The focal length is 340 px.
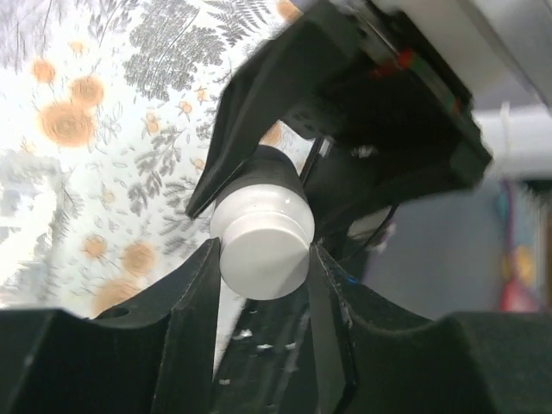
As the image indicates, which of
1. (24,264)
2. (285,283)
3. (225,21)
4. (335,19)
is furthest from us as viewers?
(225,21)

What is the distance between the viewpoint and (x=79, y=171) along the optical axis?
0.306 meters

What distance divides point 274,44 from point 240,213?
7.0cm

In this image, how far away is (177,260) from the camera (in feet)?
1.077

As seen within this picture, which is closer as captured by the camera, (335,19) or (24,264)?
(335,19)

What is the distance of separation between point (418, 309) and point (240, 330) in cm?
28.1

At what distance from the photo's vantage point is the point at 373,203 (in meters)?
0.166

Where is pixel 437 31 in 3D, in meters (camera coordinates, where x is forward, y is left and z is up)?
(0.113, -0.057, 0.061)

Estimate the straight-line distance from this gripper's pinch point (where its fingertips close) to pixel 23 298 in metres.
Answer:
0.207

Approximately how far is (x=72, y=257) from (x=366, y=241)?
349 millimetres

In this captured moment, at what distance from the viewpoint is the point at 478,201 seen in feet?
2.092

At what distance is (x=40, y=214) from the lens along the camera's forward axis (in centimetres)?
26.3

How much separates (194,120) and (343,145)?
9.20 inches

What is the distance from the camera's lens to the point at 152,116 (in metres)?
0.354

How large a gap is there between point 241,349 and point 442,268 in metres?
0.364

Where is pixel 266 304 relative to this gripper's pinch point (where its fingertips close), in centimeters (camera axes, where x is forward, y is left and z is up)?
(21.8, 0.1, -8.4)

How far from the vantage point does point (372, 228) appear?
1.526 feet

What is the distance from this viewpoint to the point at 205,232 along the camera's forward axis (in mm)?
351

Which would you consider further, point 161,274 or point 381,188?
point 161,274

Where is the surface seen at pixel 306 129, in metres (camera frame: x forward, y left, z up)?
(0.197, -0.022, 0.047)

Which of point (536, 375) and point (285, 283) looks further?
point (285, 283)

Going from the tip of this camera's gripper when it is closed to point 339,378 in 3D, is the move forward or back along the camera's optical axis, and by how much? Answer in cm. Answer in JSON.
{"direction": "back", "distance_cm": 7.0}

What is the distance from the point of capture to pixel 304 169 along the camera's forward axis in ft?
1.445

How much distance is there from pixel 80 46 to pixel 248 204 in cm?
30.7

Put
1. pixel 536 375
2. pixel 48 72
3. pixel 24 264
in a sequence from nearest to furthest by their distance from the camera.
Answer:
pixel 536 375 → pixel 24 264 → pixel 48 72

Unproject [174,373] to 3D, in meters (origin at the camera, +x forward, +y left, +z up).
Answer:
(0.069, 0.019, -0.034)

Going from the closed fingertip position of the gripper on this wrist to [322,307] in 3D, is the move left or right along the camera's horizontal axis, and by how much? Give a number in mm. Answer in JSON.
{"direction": "right", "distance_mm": 18}
